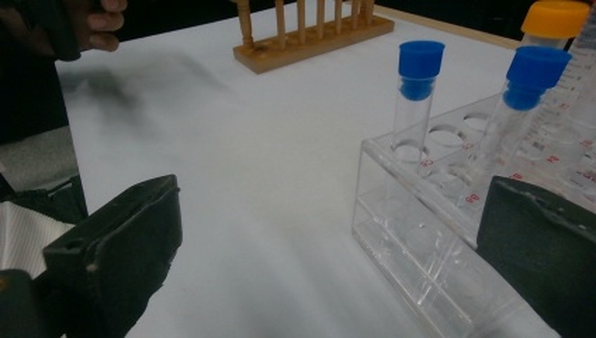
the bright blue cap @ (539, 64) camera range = 101 mm
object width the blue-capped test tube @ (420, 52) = 14 mm
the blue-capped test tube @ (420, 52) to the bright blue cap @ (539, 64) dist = 38 mm
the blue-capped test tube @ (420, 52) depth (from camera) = 109 mm
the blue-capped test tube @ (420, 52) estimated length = 53 mm
